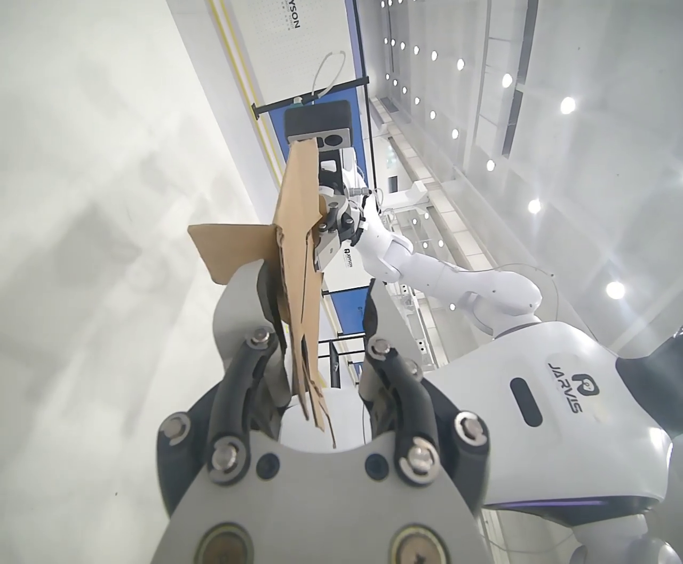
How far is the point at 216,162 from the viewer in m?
0.481

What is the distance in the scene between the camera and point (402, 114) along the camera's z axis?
6720mm

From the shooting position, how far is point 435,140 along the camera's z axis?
19.777 feet

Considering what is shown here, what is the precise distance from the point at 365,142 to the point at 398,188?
3.828 meters

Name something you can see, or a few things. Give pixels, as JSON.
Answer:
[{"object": "carton", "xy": [295, 229]}]

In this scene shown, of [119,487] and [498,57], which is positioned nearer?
[119,487]

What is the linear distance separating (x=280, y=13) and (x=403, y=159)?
4.979 meters

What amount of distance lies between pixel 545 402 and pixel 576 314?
4.768 metres

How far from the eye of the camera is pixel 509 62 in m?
3.551

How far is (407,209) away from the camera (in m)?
6.284

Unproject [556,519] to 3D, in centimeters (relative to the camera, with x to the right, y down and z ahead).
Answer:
(33.1, 33.5, 32.1)

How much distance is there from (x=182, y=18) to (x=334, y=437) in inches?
99.71

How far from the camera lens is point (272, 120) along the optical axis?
270.4 cm

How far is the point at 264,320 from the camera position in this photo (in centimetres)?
9.9

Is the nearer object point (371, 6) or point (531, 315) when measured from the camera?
point (531, 315)

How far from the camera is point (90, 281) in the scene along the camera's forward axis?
0.216 m

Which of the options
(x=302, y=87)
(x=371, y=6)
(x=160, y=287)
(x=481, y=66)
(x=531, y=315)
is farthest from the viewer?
(x=371, y=6)

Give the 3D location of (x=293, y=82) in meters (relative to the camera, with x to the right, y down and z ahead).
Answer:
(-0.323, -1.995, 2.418)
